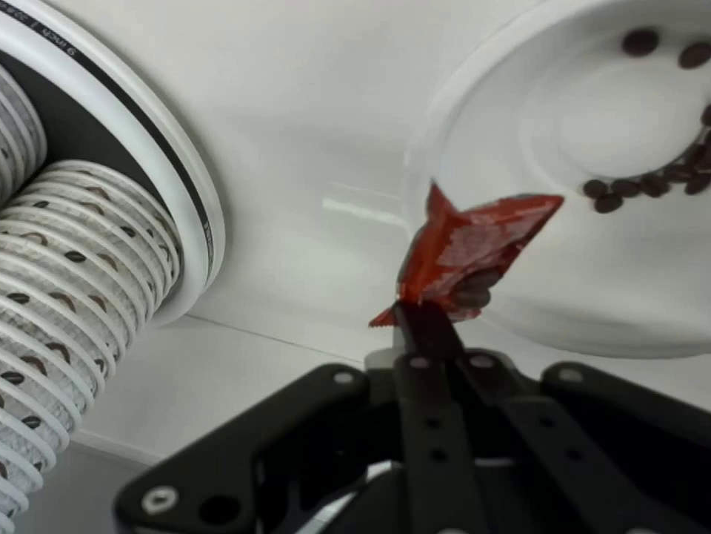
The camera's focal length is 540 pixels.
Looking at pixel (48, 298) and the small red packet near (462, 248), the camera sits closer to the small red packet near (462, 248).
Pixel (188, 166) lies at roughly 0.264m from the camera.
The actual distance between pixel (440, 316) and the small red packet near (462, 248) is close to 0.022m.
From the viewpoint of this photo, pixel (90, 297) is 0.239m away.
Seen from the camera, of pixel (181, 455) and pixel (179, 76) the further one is pixel (179, 76).
